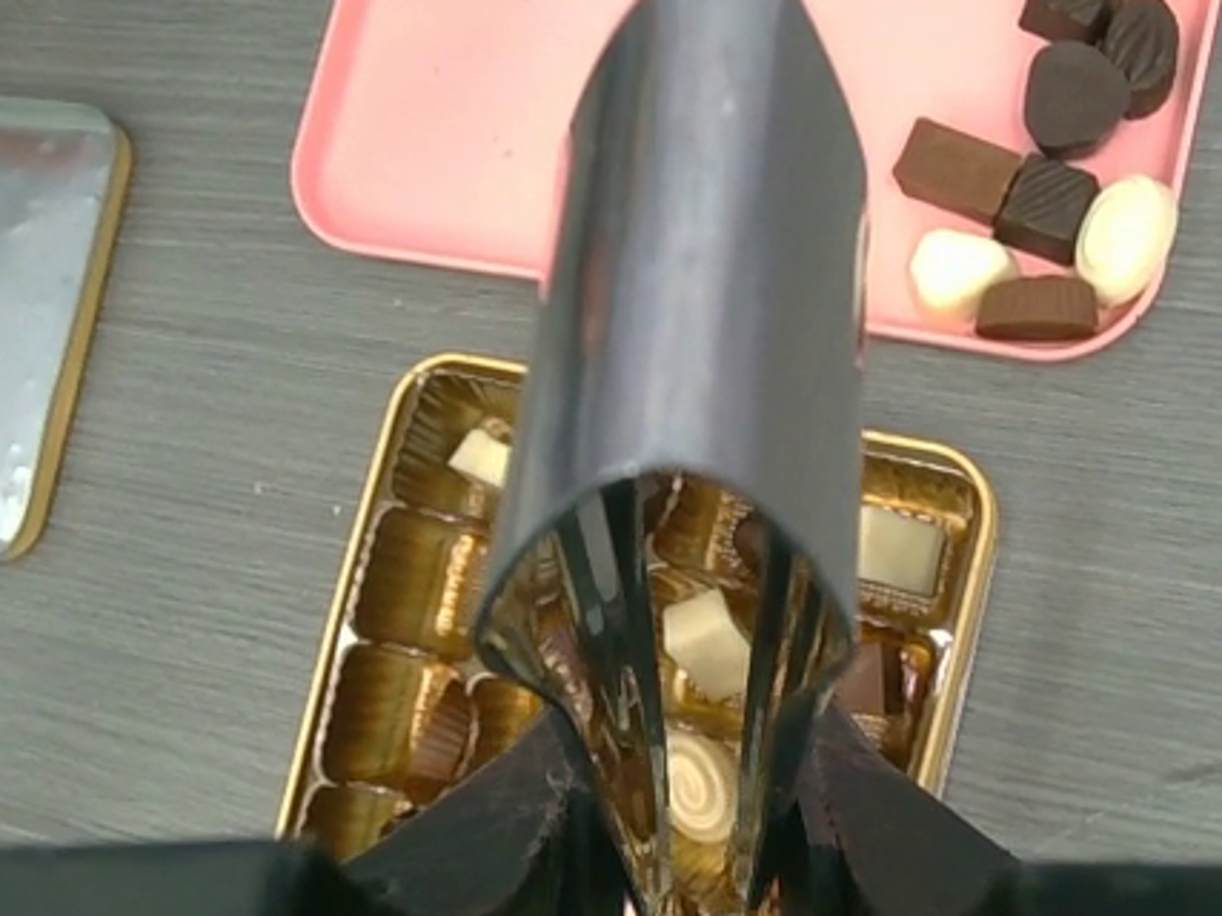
<question>How wide is the round dark chocolate at pixel x=1077, y=98 where the fingers would close on it (centimetres)? Reply in plain English.</question>
<answer>Just about 3.1 centimeters.</answer>
<question>Work out how far the round dark chocolate at pixel x=1077, y=98 is from the camera's viewpoint. [centimetres] Reply in plain English.</question>
<answer>The round dark chocolate at pixel x=1077, y=98 sits about 33.7 centimeters away.</answer>
